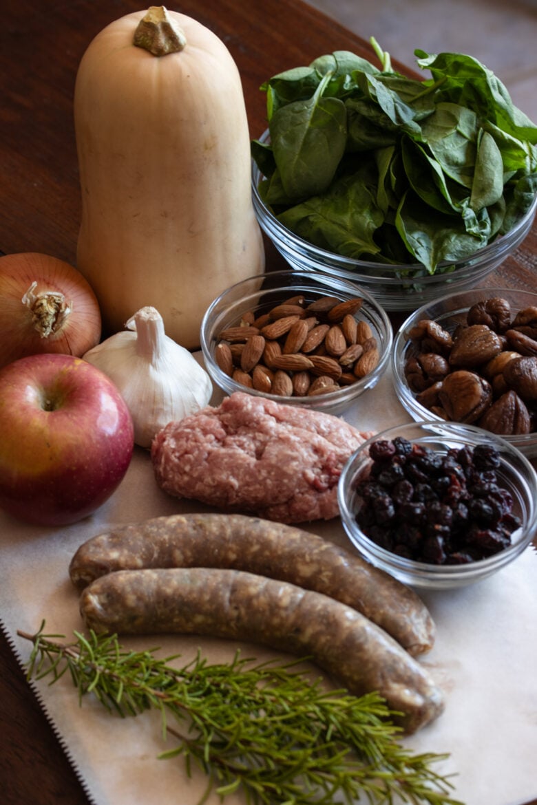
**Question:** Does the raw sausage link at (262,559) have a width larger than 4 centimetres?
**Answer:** Nope.

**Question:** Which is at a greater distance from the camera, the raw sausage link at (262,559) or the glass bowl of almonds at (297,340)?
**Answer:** The glass bowl of almonds is the more distant one.

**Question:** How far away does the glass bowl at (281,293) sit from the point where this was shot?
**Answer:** Roughly 87.7 centimetres.

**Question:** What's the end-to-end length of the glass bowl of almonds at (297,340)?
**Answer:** Approximately 11.5 centimetres.

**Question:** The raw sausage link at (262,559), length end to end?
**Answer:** I'd put the raw sausage link at (262,559) at 17.6 centimetres.

